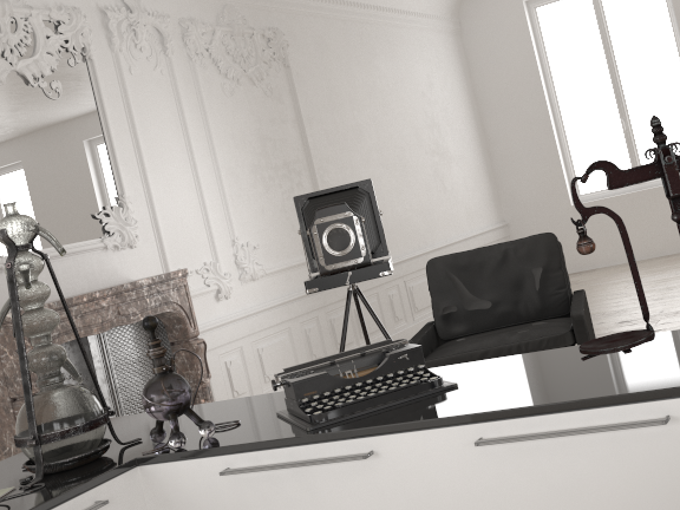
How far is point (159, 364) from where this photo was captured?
98.6 inches

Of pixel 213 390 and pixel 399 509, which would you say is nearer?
pixel 399 509

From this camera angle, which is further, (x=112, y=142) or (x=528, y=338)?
(x=112, y=142)

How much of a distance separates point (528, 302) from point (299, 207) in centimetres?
155

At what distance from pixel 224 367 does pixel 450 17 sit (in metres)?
6.87

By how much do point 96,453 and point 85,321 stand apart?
3.47 metres

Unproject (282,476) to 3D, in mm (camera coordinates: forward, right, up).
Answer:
(2276, -122, -475)

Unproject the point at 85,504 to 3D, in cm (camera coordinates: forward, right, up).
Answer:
(231, -55, -54)

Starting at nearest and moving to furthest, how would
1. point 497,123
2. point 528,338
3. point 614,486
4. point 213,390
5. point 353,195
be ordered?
point 614,486, point 528,338, point 353,195, point 213,390, point 497,123

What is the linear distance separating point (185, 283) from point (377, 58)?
4965 millimetres

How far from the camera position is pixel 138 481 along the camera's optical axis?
246cm

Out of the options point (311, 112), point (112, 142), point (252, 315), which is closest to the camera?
point (112, 142)

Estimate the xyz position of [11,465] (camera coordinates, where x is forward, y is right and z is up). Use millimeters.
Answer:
(2797, -860, -550)

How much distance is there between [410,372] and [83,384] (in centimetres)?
451

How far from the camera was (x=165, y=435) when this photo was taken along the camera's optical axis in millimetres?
2585

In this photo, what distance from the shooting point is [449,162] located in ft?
39.6

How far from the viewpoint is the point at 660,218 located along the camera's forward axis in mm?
12364

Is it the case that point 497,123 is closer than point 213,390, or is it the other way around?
point 213,390

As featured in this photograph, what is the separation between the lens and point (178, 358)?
265 inches

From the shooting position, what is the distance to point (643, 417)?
6.18 ft

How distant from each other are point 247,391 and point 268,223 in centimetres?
144

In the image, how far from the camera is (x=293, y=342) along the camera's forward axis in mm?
8509

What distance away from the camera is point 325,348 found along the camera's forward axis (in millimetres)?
8917
